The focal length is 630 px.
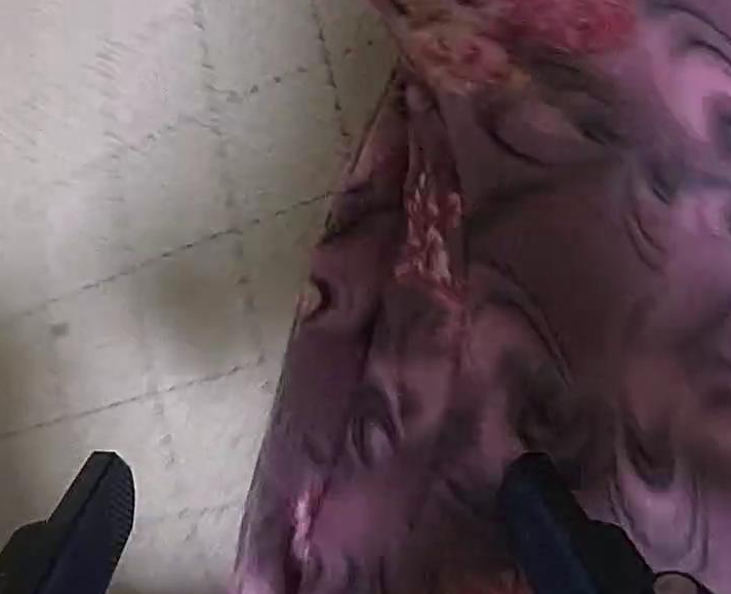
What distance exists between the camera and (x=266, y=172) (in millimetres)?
167

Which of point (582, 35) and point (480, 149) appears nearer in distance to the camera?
point (582, 35)

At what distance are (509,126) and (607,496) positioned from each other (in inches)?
3.13

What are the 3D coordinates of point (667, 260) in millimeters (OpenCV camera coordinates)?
(59, -7, 114)

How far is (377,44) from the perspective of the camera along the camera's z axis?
15.8 centimetres

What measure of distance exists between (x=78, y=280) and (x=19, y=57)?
9.4 cm

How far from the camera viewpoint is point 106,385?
182 millimetres

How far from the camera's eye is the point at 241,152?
0.17 metres

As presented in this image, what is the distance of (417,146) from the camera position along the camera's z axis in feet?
0.48

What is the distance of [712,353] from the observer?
10.9 centimetres

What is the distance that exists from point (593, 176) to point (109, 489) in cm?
10.9

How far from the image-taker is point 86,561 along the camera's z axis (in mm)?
86

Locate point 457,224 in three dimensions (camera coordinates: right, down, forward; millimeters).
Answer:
(21, -17, 144)

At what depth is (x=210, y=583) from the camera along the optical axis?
0.17m

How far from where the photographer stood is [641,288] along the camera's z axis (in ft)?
0.38

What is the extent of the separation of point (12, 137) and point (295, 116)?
0.11 m

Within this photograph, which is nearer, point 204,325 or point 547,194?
point 547,194

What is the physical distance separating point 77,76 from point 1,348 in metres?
0.10

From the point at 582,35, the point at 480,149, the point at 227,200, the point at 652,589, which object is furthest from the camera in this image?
the point at 227,200

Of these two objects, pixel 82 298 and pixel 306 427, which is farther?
pixel 82 298

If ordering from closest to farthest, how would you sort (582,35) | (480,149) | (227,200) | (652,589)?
(652,589) → (582,35) → (480,149) → (227,200)

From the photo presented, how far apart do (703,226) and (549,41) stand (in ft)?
0.16

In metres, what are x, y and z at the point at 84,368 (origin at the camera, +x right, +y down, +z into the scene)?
(-0.088, 0.023, 0.185)
